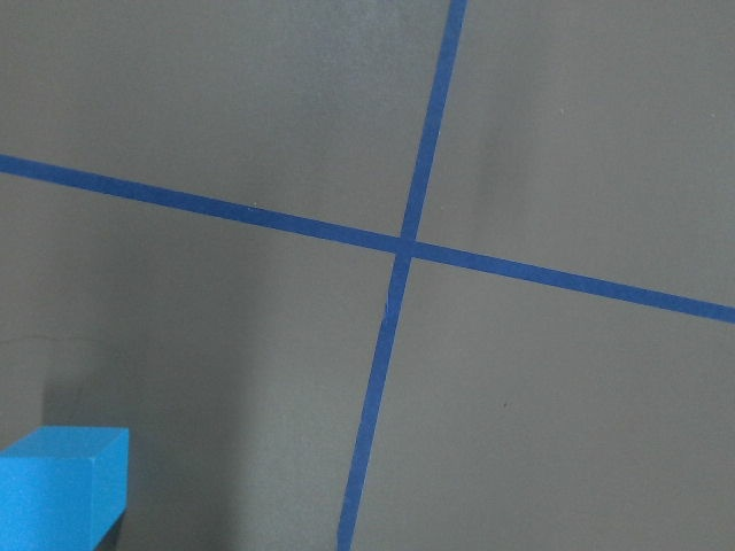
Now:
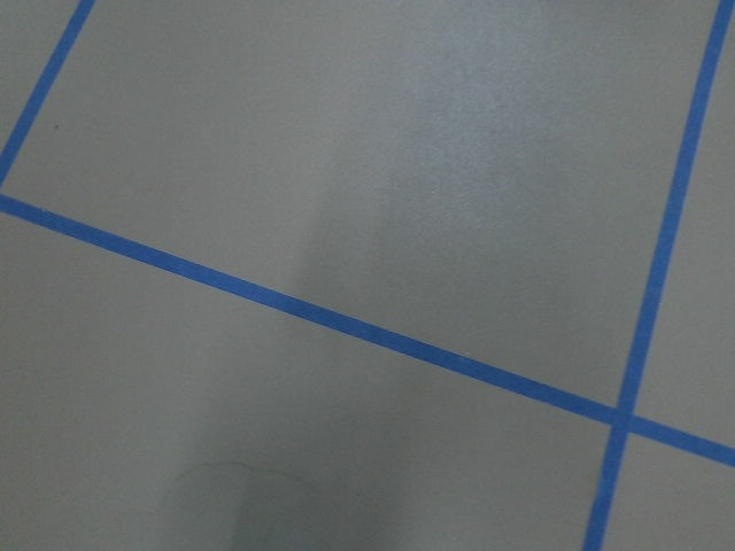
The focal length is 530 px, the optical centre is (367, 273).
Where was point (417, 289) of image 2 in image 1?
[196, 146]
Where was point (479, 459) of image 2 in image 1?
[275, 300]
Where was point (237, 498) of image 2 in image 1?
[46, 367]
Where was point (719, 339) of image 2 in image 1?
[491, 161]
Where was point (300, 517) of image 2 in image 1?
[111, 374]
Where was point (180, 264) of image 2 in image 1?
out of view
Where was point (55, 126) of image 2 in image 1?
out of view
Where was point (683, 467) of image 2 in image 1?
[461, 282]
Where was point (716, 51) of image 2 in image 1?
out of view
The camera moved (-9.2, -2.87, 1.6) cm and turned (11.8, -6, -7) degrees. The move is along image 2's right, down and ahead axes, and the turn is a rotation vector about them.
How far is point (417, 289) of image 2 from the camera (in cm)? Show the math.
Match in image 1: (196, 146)
Lens distortion: small
With the camera's turn undone = (196, 146) rotated by (-11.8, 6, 7) degrees = (269, 244)
Disparity in x = 269 − 417 = -148 px
Pixels from centre = 269 − 367 = -98 px
Depth = (focal length × move right − pixels from centre × move ahead) / disparity = (530 × (-9.2) − (-98) × 1.6) / (-148) = (-4876 − (-156.8)) / (-148) = -4719.2 / (-148) = 31.9 cm
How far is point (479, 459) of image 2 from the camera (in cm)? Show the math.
Match in image 1: (275, 300)
Lens distortion: small
With the camera's turn undone = (275, 300) rotated by (-11.8, 6, 7) degrees = (320, 403)
Disparity in x = 320 − 479 = -159 px
Pixels from centre = 320 − 367 = -47 px
Depth = (focal length × move right − pixels from centre × move ahead) / disparity = (530 × (-9.2) − (-47) × 1.6) / (-159) = (-4876 − (-75.2)) / (-159) = -4800.8 / (-159) = 30.2 cm
